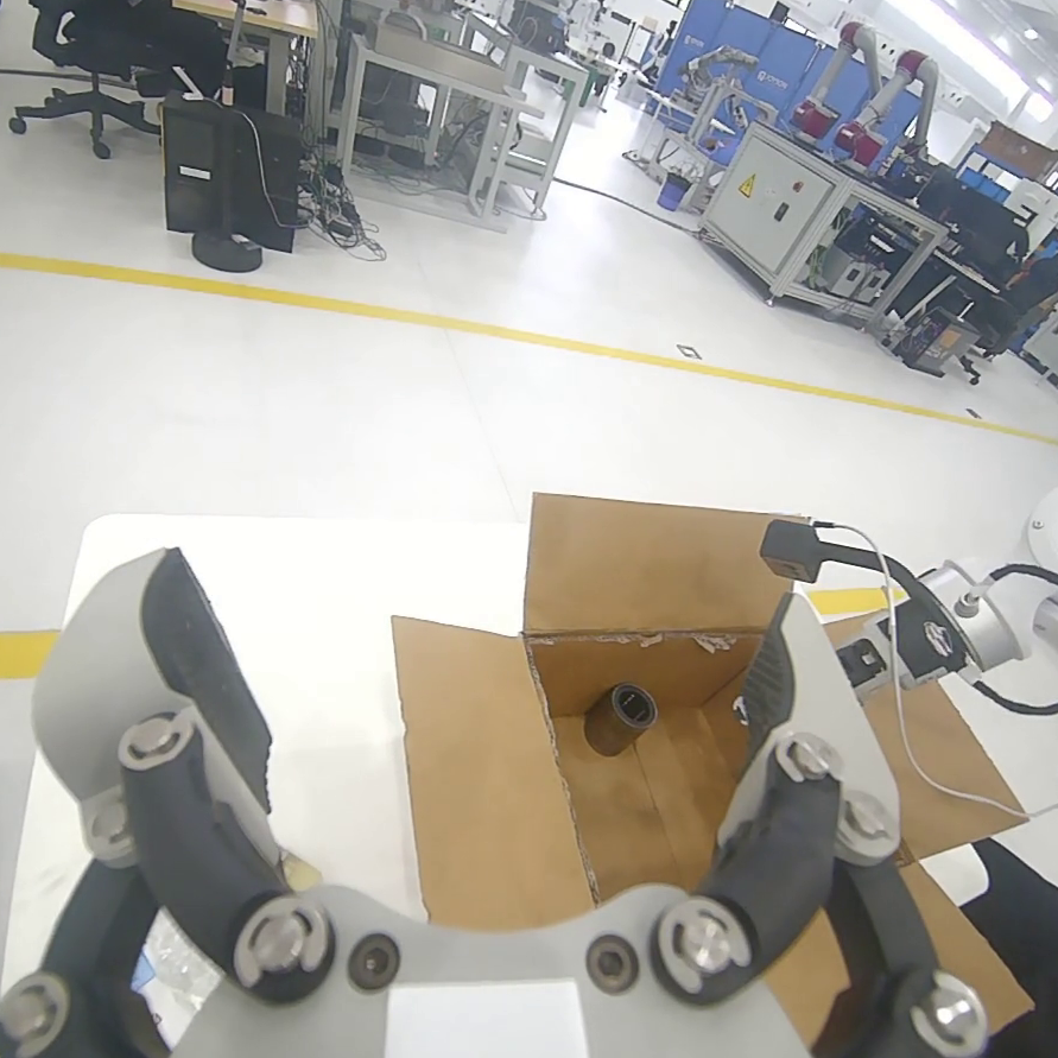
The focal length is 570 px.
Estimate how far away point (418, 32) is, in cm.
271.0
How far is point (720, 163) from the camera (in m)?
5.003
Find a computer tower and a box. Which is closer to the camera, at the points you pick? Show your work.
Computer tower: at (263, 164), depth ≈ 207.1 cm
Box: at (531, 830), depth ≈ 35.6 cm
Comparison: 35.6 < 207.1
Closer to the camera: box
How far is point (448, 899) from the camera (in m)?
0.296
